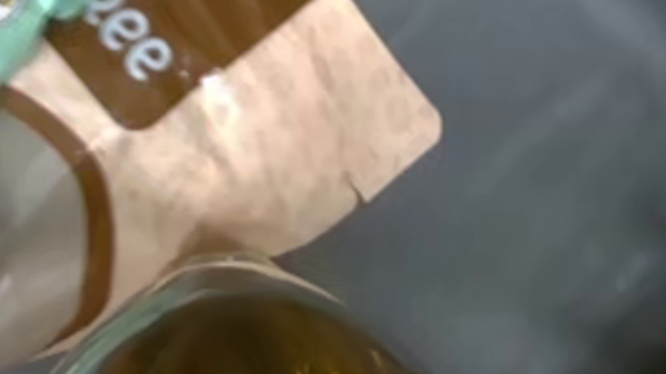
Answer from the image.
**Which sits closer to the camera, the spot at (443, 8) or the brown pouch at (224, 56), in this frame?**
the brown pouch at (224, 56)

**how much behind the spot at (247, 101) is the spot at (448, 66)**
1.1 inches

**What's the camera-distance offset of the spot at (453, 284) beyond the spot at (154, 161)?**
1.4 inches

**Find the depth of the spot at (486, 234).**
7.8 inches

